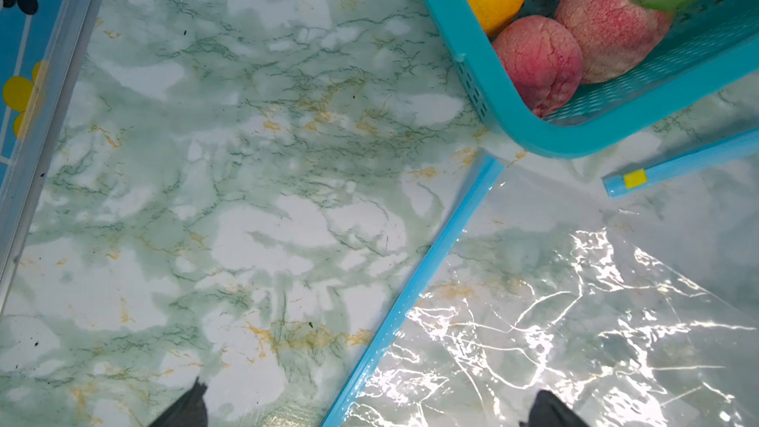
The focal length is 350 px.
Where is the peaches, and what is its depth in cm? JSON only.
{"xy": [537, 60], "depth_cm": 20.8}
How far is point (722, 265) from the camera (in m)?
0.250
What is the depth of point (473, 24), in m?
0.165
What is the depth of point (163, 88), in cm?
27.6
